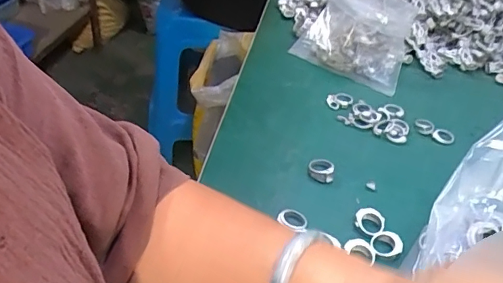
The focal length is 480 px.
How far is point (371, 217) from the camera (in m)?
0.418
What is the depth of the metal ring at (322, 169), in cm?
46.6
